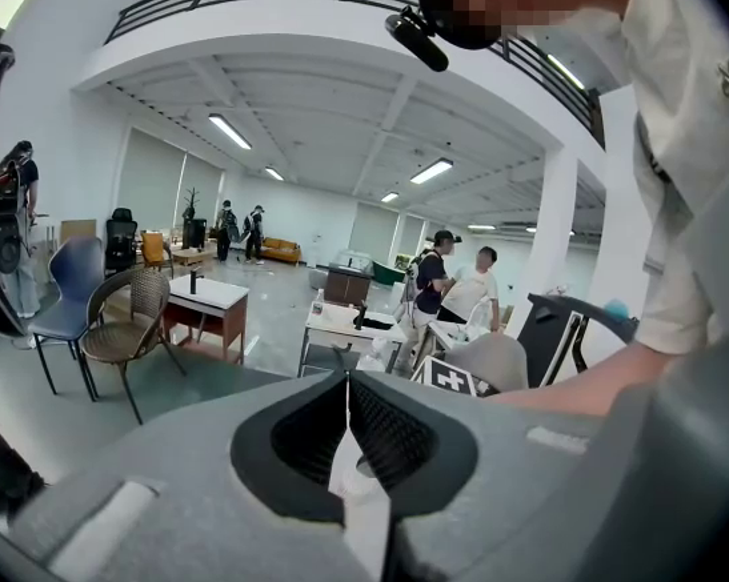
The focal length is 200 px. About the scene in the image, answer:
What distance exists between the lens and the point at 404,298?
2.20 meters

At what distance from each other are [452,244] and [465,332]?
0.93 metres

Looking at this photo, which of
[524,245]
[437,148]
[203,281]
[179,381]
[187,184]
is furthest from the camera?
[524,245]

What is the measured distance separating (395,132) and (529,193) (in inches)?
108.69

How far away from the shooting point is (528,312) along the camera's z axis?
5.147ft

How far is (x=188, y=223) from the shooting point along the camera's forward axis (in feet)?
11.43

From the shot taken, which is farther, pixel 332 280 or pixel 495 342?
pixel 332 280

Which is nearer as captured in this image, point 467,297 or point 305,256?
point 467,297

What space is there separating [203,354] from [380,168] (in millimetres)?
4263

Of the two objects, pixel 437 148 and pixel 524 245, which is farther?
pixel 524 245

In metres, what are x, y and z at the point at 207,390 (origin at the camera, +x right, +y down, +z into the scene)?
(-1.000, 0.677, 1.032)

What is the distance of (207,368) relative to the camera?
1208 mm

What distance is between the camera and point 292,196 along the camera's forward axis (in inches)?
171.36

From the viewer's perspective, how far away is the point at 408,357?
7.607ft

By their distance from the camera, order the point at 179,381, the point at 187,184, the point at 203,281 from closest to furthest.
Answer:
the point at 179,381
the point at 203,281
the point at 187,184

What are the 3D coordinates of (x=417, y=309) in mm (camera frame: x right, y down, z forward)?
(555, 198, 2077)

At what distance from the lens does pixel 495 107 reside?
43.17 inches

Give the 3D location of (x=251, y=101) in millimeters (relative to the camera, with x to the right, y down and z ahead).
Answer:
(-1505, -2547, 1785)

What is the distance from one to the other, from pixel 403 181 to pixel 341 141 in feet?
5.47

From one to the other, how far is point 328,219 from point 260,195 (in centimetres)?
186.1

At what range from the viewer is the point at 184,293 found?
3.723 ft

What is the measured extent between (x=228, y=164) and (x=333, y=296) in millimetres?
4444

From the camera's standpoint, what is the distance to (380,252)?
4760mm
